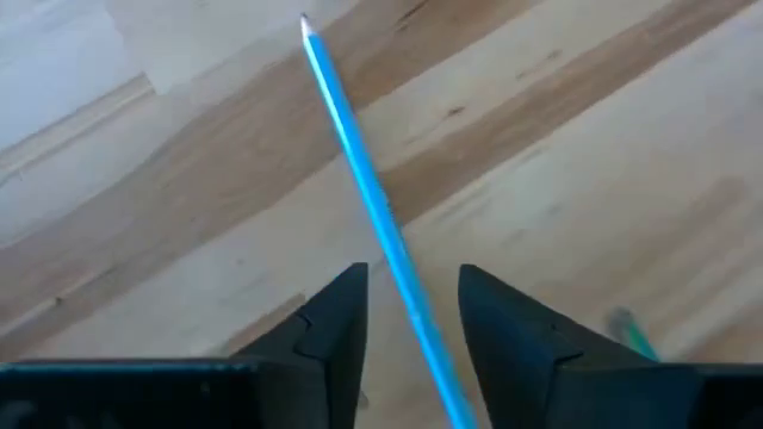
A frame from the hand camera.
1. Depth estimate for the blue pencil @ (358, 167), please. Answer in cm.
About 13.7 centimetres
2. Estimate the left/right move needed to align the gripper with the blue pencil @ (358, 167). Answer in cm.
Left: 1.9 centimetres
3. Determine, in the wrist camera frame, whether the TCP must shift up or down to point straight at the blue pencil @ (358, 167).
Up
